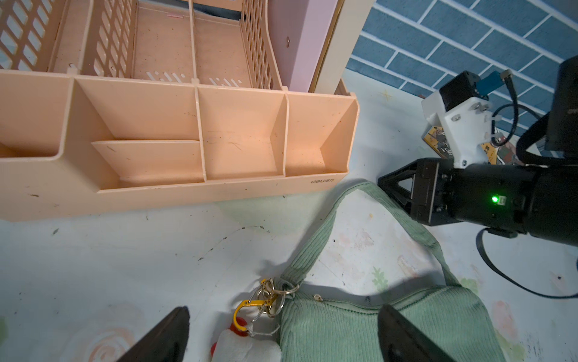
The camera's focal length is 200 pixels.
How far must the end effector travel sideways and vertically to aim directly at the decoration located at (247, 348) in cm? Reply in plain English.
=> It needs 3.0 cm left and 9.6 cm down.
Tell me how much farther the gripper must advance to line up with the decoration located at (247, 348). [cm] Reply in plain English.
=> The decoration located at (247, 348) is 3.3 cm ahead.
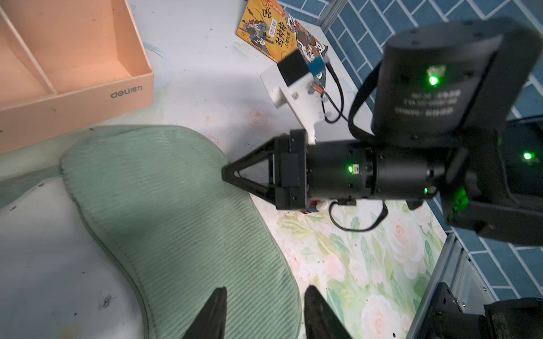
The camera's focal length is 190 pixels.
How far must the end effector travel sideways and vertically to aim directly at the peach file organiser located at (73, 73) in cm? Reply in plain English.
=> It needs 19.7 cm left and 9.1 cm up.
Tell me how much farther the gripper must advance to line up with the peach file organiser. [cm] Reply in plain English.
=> The peach file organiser is 15.8 cm ahead.
